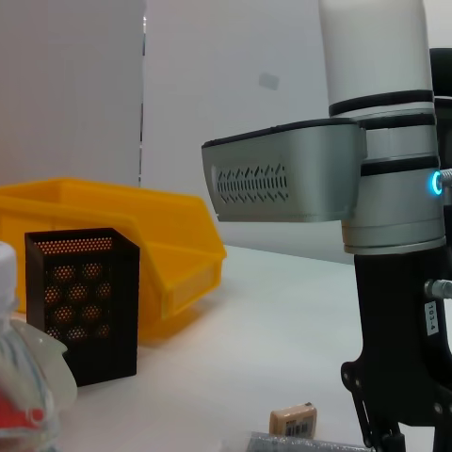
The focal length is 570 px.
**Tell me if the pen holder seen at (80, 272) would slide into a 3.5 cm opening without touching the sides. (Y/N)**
N

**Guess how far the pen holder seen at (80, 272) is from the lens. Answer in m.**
0.427 m

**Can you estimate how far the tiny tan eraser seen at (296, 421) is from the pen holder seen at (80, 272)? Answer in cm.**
19.0 cm

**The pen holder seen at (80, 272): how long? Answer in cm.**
12.9 cm

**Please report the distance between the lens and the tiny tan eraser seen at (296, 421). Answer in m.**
0.387 m

